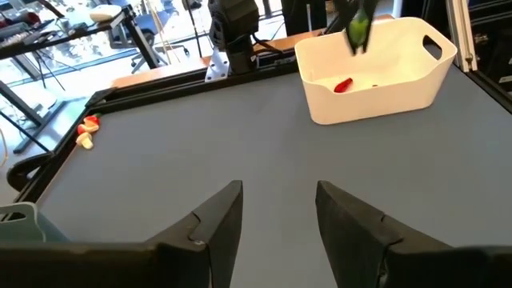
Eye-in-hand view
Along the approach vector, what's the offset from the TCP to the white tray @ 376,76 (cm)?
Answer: 35.9 cm.
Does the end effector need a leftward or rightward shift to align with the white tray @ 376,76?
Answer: Right.
